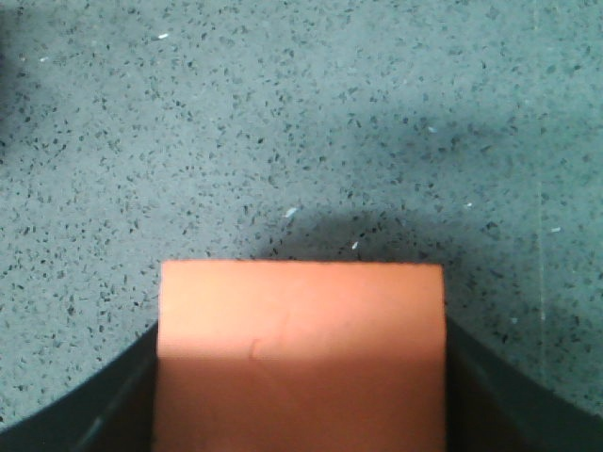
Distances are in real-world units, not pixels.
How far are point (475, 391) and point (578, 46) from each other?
166 mm

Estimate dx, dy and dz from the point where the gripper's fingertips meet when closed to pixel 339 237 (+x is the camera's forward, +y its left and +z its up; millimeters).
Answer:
(63, -13, 23)

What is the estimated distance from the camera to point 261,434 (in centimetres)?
9.1

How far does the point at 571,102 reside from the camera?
18.3 cm

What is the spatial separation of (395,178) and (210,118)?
0.261 ft

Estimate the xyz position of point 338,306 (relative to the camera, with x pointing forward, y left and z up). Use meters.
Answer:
(0.096, -0.008, -0.019)

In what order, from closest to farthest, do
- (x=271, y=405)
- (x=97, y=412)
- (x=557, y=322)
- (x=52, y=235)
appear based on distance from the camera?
(x=97, y=412) → (x=271, y=405) → (x=557, y=322) → (x=52, y=235)

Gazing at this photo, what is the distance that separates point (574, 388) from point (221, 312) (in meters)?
0.14

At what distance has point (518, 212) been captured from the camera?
176 mm

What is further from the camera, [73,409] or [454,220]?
[454,220]

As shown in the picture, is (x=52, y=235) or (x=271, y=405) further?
(x=52, y=235)

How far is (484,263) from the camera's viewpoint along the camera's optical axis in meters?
0.17

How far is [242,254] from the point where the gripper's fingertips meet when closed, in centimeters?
7.1

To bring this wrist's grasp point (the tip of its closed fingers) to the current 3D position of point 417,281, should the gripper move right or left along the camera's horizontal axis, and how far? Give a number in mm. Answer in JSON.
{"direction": "right", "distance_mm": 22}

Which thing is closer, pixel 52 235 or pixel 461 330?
pixel 461 330

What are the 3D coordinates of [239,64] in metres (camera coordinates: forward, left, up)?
(0.197, 0.025, 0.064)

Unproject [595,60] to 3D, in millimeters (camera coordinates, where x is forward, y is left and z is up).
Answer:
(185, -118, 61)

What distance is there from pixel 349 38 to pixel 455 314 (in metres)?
0.12

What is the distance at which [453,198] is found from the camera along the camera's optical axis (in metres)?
0.18

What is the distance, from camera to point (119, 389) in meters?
0.08

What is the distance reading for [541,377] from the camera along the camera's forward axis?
0.17m

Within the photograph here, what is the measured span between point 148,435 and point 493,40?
18.9cm

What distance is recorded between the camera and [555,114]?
0.18 metres

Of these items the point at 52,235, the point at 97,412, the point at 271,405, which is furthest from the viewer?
the point at 52,235

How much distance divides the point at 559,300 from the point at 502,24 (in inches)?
4.38

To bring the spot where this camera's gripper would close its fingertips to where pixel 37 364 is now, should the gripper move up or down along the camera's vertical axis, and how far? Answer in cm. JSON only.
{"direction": "down", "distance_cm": 2.5}

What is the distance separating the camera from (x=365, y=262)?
177 millimetres
